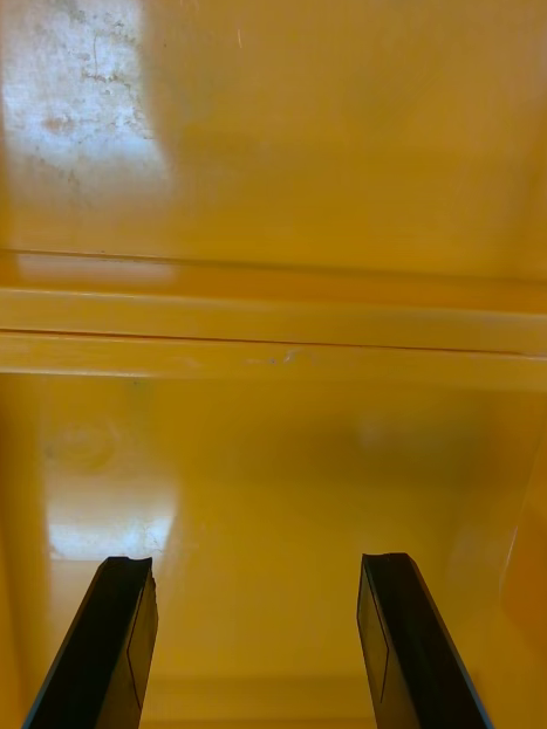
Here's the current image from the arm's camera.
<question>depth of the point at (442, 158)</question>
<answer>That's 20.8 centimetres.</answer>
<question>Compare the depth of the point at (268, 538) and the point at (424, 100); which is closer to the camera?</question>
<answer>The point at (424, 100) is in front.</answer>
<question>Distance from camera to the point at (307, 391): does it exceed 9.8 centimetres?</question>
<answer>Yep</answer>
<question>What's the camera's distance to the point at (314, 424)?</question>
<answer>24.7 centimetres, roughly.</answer>
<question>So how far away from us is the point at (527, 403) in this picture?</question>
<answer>25.3 centimetres or so.</answer>
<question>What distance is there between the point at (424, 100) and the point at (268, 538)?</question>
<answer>It comes to 23.9 centimetres.</answer>
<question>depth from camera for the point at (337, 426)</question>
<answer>The point at (337, 426) sits about 24.9 centimetres away.</answer>
